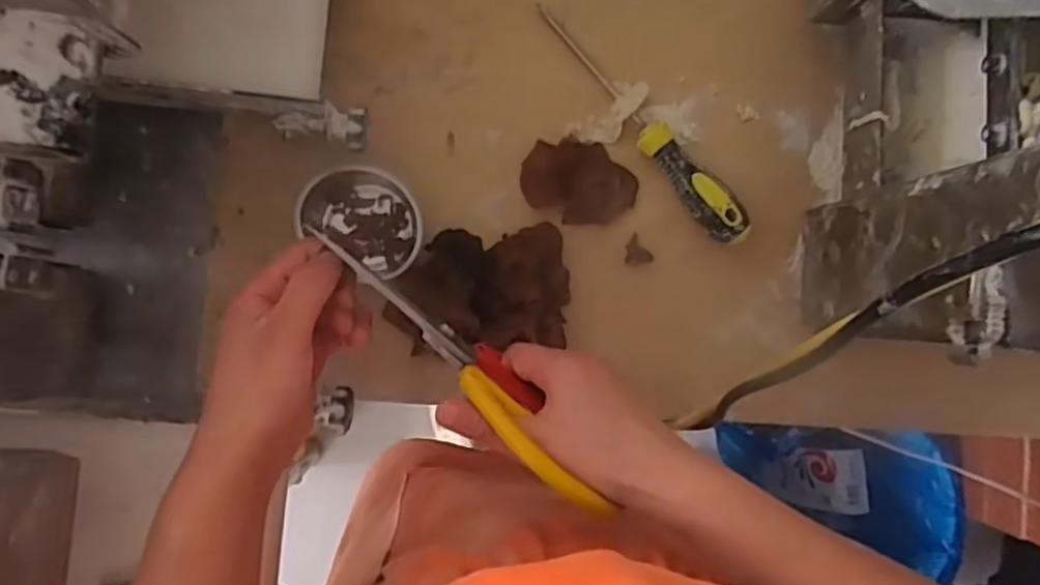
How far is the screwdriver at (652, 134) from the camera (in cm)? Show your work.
Opposite edges: (537, 7), (745, 236)
Real size across the view: about 22.3 cm
Size in the image = sqrt((745 - 537)^2 + (236 - 7)^2) = 309 px
Focal length: about 720 px
Distance from the camera = focal length * real size / size in the image = 720 * 22.3 / 309 = 52.0 cm
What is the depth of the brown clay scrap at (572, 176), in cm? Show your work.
Opposite edges: (519, 181), (638, 182)
Real size across the view: about 8.6 cm
Size in the image = sqrt((638 - 519)^2 + (182 - 181)^2) = 119 px
Distance from the camera = focal length * real size / size in the image = 720 * 8.6 / 119 = 52.0 cm
